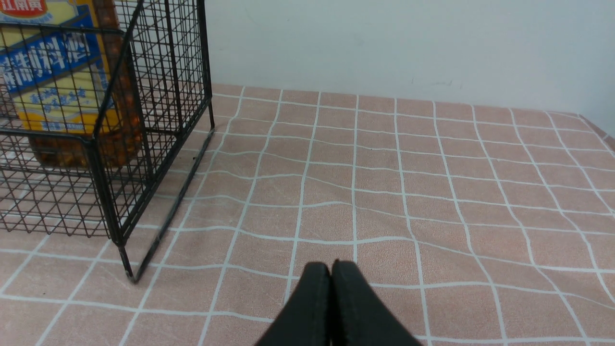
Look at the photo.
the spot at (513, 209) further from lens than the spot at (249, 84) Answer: No.
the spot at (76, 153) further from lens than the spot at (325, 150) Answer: No.
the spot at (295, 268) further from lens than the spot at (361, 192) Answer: No.
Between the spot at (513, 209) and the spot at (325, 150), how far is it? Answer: 19 cm.
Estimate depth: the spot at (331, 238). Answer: 36 cm.
